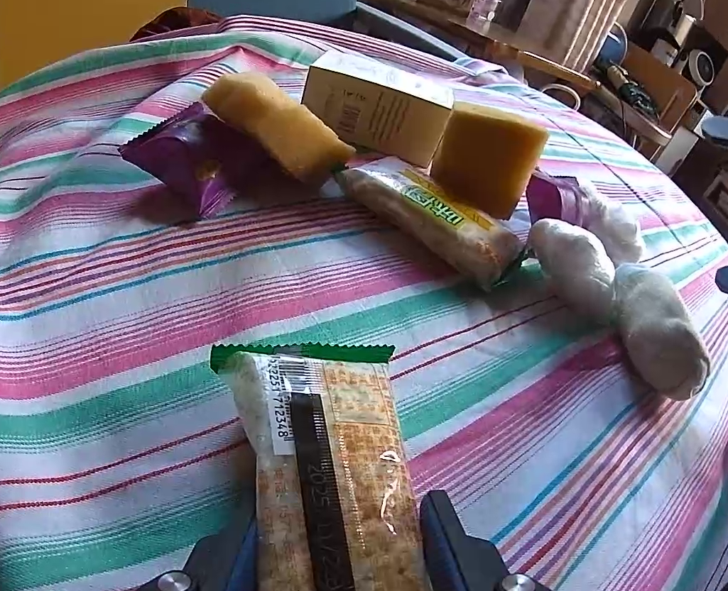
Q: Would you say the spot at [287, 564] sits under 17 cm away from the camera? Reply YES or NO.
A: YES
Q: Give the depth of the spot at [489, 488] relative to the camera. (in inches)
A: 5.3 in
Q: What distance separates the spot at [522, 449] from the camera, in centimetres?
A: 15.1 cm
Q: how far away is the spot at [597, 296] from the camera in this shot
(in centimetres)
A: 21.3 cm
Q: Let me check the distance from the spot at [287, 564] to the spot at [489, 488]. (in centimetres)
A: 8.1 cm
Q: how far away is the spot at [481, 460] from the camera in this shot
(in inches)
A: 5.6 in
